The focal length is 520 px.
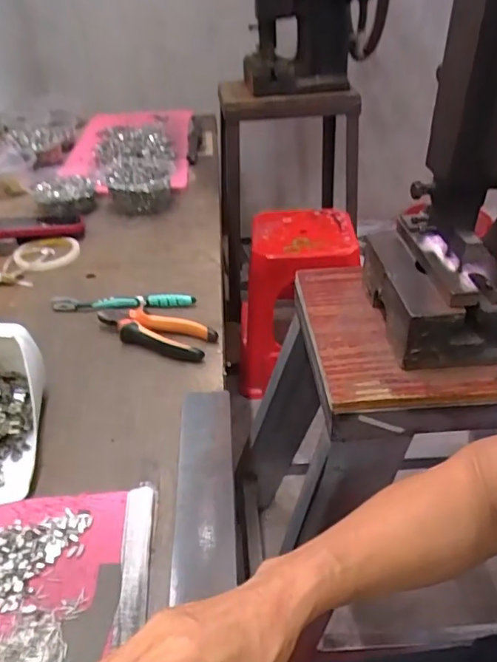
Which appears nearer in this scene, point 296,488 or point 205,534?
point 205,534

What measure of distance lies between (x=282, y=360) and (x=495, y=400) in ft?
1.305

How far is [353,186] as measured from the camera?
6.528 ft

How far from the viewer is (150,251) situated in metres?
0.799

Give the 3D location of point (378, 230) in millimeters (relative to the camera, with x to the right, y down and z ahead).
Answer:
(566, -440, 2276)

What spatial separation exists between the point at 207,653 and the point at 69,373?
377 mm

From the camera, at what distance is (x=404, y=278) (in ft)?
2.131

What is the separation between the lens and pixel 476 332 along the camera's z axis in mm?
599

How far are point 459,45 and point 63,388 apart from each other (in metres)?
0.543

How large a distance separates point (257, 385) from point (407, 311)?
95.2 cm

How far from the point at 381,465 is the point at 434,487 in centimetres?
26.9

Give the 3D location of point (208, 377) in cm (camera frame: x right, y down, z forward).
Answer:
(-4.3, 5.1, 57.3)

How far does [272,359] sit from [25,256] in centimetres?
79.6

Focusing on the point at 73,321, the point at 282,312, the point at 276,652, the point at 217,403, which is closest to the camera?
the point at 276,652

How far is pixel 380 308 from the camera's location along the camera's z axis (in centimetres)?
72.7

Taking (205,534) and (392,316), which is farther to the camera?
(392,316)

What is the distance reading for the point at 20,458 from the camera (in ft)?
1.561

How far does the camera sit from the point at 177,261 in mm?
790

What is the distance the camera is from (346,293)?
768 millimetres

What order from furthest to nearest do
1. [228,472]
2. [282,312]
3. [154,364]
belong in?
[282,312]
[154,364]
[228,472]

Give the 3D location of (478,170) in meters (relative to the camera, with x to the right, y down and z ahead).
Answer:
(0.241, -0.168, 0.546)

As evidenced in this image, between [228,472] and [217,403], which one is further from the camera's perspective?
[217,403]

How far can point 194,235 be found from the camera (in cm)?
85.0
